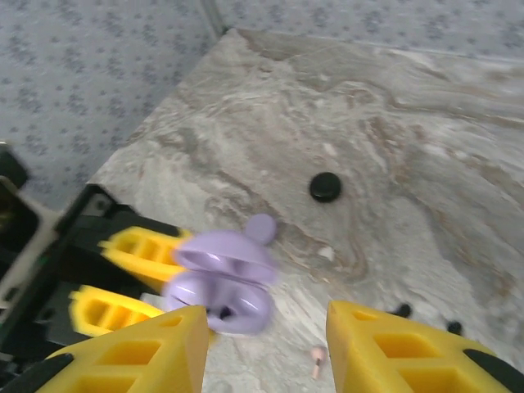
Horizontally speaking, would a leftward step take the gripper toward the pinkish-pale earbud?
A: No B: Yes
A
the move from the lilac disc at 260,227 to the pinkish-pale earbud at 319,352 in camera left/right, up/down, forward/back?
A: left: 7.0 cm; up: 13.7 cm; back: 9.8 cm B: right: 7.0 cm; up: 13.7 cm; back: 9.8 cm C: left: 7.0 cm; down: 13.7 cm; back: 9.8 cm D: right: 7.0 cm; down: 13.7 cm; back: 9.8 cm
D
